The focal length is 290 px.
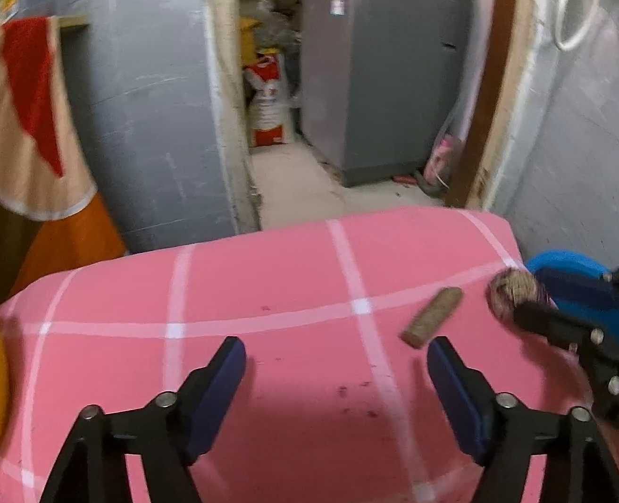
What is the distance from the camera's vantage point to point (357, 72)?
778 mm

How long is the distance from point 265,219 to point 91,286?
2.758ft

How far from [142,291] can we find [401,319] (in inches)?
5.85

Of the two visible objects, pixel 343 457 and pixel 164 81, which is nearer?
pixel 343 457

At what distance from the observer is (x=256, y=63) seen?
1137mm

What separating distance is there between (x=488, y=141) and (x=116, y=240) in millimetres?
914

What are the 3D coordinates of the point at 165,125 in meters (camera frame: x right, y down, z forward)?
(-0.259, -0.224, 0.436)

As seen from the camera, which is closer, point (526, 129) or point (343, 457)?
point (343, 457)

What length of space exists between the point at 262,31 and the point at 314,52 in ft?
1.30

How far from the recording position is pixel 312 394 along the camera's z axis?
0.12 meters

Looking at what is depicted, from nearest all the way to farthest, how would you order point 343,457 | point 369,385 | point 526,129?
1. point 343,457
2. point 369,385
3. point 526,129

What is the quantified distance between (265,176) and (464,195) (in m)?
0.78

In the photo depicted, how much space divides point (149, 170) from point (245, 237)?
42.4 centimetres

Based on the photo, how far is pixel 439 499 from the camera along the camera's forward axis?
0.244ft

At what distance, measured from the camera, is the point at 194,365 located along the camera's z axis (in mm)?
123

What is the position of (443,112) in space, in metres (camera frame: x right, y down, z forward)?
(0.507, -0.548, 0.944)

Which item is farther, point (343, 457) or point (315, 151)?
point (315, 151)

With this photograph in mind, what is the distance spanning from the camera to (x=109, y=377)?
11.1 centimetres

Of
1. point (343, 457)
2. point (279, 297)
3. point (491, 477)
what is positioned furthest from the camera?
point (279, 297)

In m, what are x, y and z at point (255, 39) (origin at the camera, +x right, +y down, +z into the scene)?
(-0.282, -1.026, 1.115)

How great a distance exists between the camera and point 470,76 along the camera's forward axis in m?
0.81

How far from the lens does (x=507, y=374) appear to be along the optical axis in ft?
0.35

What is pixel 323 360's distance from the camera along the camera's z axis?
4.97 inches
